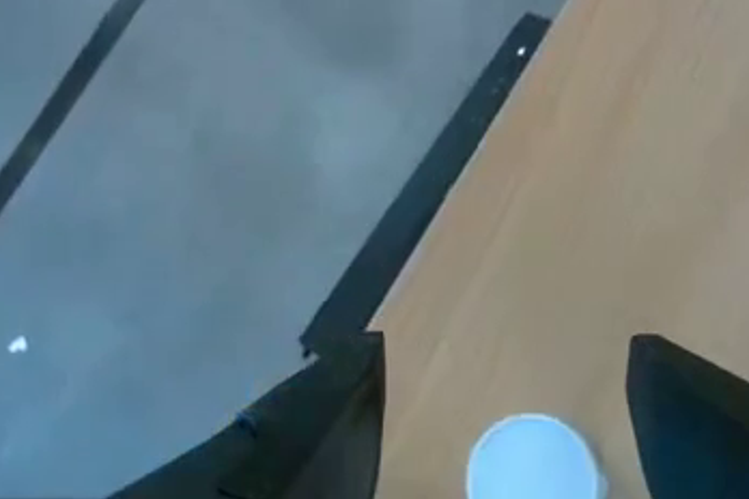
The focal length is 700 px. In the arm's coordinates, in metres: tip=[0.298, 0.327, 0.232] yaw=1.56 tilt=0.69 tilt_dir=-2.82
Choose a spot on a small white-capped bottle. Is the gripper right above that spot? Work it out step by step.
Small white-capped bottle: at (536, 485)
Where the gripper would land: (581, 409)
Offset right in the image ≈ -0.003 m
Offset up in the image ≈ -0.018 m
Image right, in the arm's axes = (cos(yaw), sin(yaw)) = (cos(1.56), sin(1.56)) = (0.011, 1.000)
Image up, in the arm's axes = (-sin(yaw), cos(yaw)) = (-1.000, 0.011)
Move = offset right × image right + offset up × image up = -0.003 × (0.011, 1.000) + (-0.018) × (-1.000, 0.011) = (0.018, -0.003) m
New position = tip + move = (0.298, 0.327) + (0.018, -0.003) = (0.316, 0.324) m
Length of the move = √(0.018² + (-0.003)²) = 0.018 m
Lined up (within 0.02 m)? 0.018 < 0.02, so yes
